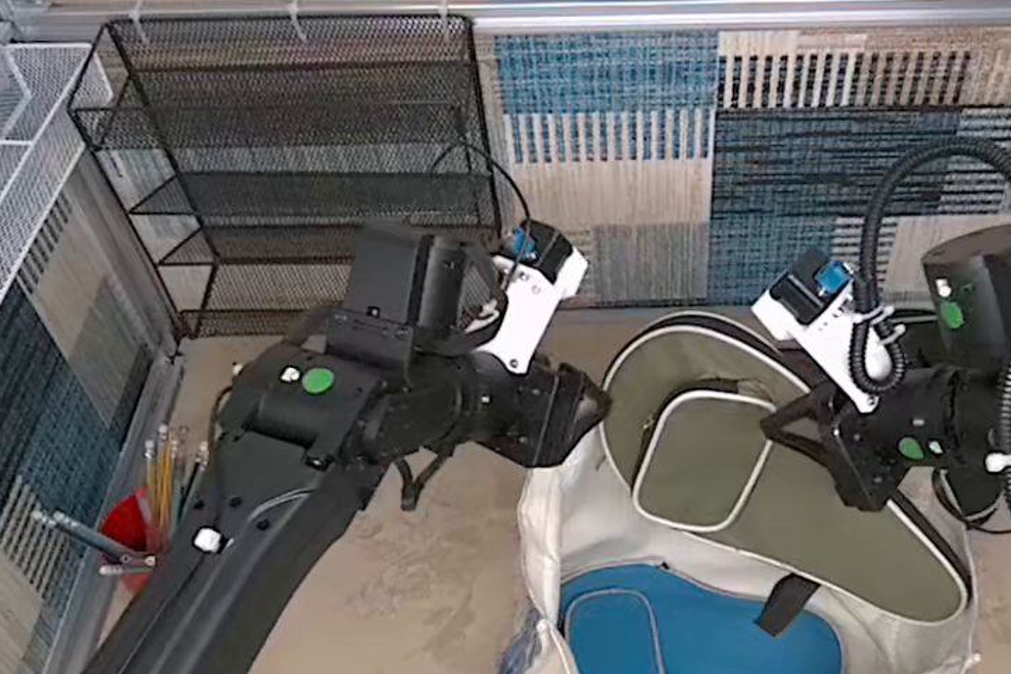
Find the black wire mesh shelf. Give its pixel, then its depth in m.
(228, 125), 1.075 m
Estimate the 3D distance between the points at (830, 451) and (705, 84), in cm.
56.5
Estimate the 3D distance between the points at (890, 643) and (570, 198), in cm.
57.1
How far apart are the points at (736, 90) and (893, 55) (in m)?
0.154
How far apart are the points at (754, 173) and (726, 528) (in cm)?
49.6
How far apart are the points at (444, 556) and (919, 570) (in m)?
0.509
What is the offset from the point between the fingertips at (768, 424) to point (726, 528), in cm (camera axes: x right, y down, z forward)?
-2.2, 7.6, 6.7
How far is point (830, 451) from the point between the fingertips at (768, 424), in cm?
10.7
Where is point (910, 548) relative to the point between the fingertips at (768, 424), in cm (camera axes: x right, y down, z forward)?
8.8, 7.9, -2.4
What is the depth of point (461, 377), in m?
0.635
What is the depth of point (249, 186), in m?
1.128
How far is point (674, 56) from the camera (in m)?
1.024
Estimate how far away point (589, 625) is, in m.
0.947
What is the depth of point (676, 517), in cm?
77.2
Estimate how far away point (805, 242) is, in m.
1.199
